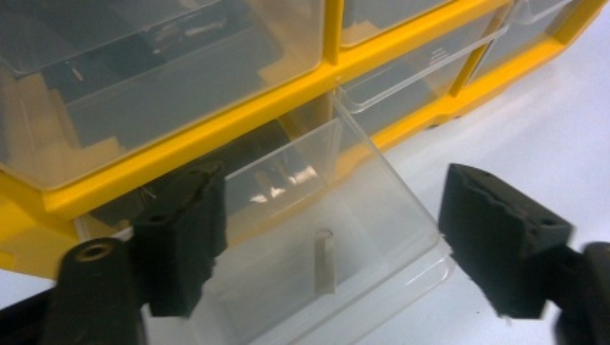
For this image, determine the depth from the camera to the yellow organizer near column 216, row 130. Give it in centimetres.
12.0cm

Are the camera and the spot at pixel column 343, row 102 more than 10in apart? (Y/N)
N

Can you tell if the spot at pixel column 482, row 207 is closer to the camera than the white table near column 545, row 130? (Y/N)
Y

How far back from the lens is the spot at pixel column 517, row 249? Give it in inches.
2.8in

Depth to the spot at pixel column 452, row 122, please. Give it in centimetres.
25.9cm

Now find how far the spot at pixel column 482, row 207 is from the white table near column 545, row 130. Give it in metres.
0.235m

